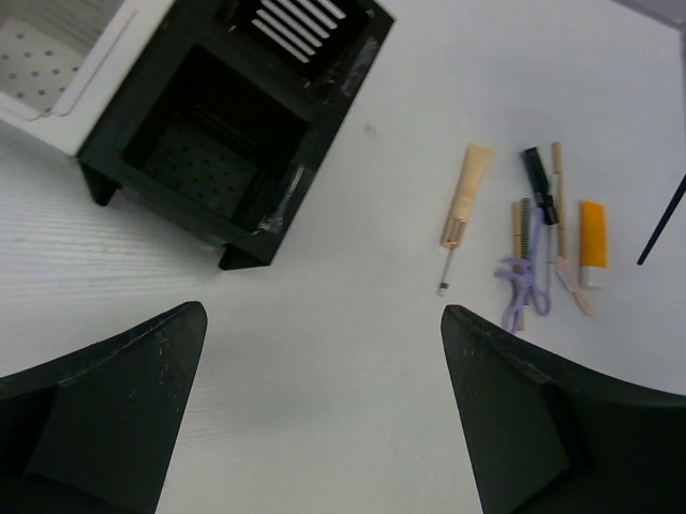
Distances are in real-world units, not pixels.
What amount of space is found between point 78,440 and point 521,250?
0.499 meters

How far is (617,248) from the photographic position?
58.6 centimetres

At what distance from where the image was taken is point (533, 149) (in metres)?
0.499

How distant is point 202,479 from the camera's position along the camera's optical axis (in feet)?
1.079

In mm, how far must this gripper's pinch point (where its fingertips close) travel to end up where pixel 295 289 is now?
225

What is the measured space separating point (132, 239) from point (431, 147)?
30.7 centimetres

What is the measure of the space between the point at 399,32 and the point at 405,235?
8.44 inches

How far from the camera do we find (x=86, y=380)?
8.1 cm

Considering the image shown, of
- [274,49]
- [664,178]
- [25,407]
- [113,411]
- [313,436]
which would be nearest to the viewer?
[25,407]

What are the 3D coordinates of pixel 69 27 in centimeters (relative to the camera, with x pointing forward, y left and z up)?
(25.7, 16.8, 14.7)

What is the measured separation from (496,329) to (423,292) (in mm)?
322

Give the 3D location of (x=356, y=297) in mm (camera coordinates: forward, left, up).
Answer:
(398, -17, -32)

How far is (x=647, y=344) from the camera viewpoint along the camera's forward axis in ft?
1.991

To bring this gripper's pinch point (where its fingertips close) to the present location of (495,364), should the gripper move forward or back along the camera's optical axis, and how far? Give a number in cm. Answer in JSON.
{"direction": "back", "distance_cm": 5.0}

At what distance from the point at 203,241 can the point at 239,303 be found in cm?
5.9

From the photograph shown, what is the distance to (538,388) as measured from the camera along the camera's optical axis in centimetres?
7.8

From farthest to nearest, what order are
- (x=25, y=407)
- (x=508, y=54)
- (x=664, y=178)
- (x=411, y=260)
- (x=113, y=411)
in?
(x=664, y=178) > (x=508, y=54) > (x=411, y=260) > (x=113, y=411) > (x=25, y=407)

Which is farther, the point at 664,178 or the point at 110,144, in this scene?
the point at 664,178

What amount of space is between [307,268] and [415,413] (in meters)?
0.187

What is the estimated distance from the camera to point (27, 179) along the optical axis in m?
0.289

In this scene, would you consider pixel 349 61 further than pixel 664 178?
No

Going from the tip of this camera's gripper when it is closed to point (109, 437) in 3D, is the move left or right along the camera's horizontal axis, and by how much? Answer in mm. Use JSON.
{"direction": "left", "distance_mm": 44}

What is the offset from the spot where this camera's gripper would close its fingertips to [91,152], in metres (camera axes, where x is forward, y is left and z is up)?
(0.045, 0.110, 0.069)

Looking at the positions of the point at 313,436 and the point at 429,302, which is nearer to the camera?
the point at 313,436

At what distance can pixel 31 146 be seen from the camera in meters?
0.288

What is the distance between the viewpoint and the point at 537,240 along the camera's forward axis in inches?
20.07

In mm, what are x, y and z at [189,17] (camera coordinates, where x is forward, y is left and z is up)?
(217, 78, 129)
